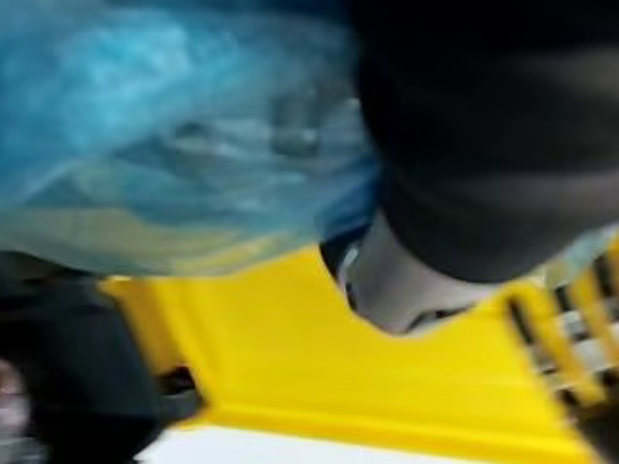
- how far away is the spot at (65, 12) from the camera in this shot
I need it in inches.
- 2.7 inches
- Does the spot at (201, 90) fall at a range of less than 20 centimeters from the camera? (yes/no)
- yes
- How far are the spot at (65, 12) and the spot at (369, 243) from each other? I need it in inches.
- 2.0 inches
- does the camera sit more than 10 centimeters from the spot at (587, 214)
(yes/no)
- no
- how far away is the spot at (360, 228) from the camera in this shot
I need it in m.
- 0.093 meters
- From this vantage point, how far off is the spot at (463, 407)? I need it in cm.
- 32.2 centimeters
